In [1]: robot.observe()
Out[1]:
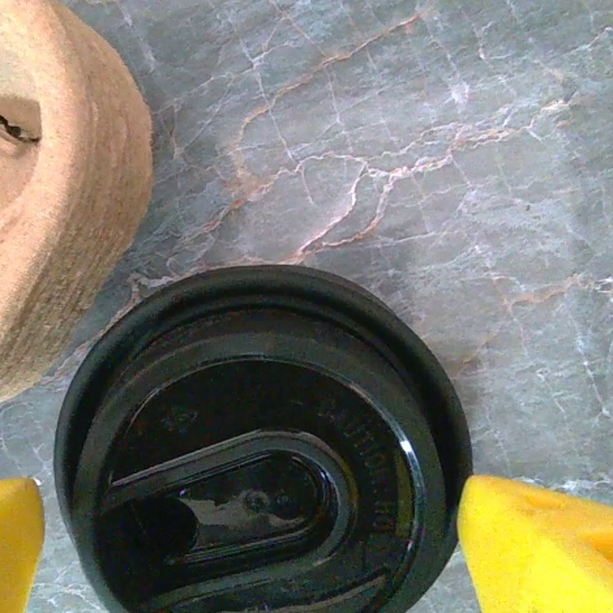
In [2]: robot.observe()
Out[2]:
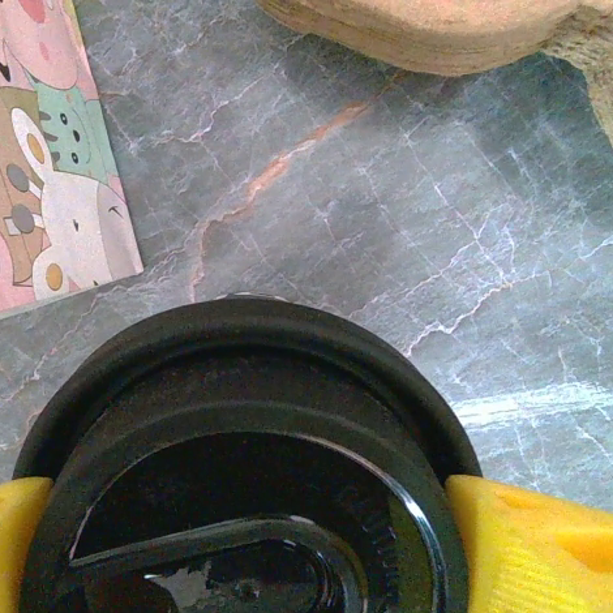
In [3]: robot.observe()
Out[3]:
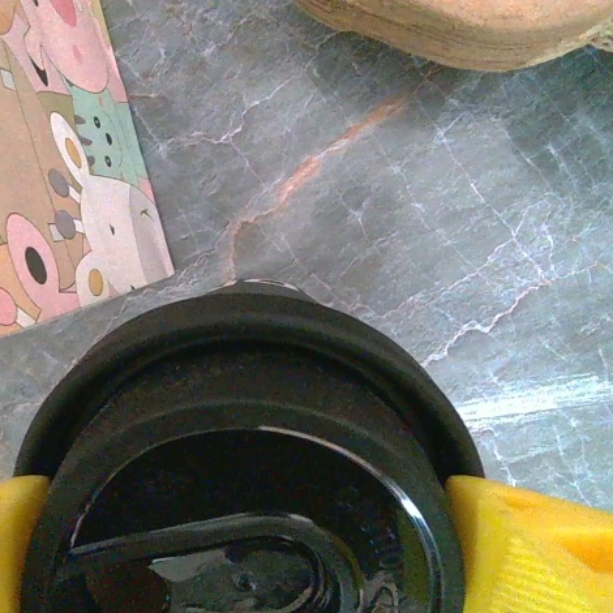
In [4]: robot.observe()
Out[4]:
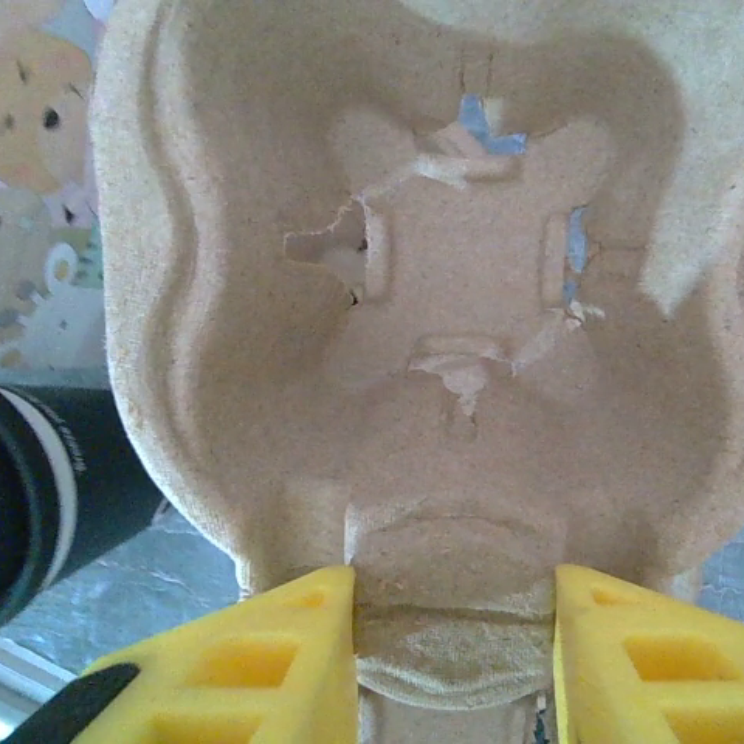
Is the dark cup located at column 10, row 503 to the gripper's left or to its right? left
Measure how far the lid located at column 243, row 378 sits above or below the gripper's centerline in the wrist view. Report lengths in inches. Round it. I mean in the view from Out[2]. That's 1 inch up, gripper frame.
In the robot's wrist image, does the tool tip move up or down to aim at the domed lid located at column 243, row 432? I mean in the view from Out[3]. Should be up.
